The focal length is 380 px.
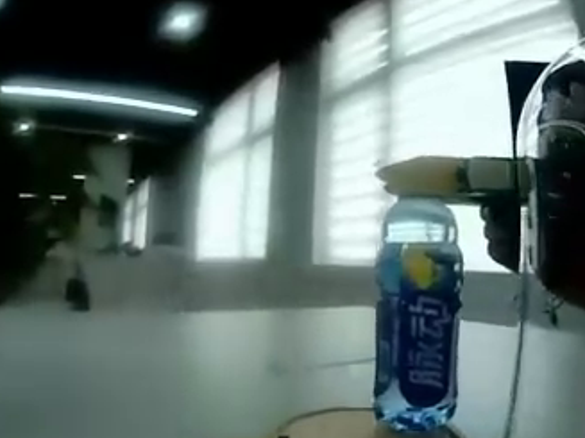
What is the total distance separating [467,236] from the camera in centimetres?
156.1

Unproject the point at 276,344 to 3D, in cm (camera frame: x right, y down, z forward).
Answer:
(-3.4, 24.1, 70.6)

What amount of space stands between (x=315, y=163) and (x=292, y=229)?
0.49 m

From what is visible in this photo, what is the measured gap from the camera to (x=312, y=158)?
264.3 cm

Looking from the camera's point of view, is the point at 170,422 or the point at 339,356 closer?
the point at 170,422

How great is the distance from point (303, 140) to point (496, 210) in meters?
2.59

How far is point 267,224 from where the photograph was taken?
117.45 inches

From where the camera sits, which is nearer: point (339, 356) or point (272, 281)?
point (339, 356)

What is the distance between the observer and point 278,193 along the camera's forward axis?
291.9cm

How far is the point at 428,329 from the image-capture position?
25.4cm

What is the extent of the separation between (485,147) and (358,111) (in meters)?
0.95

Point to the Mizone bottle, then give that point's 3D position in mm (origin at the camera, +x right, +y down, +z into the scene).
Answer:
(417, 333), at (91, 82, 256)

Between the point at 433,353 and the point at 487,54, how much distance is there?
1858 millimetres

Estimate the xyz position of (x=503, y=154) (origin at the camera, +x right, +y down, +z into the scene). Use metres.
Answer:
(0.916, -0.316, 1.474)

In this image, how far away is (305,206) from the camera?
2611 mm

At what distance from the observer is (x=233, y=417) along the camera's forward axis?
337mm

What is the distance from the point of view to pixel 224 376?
1.555ft
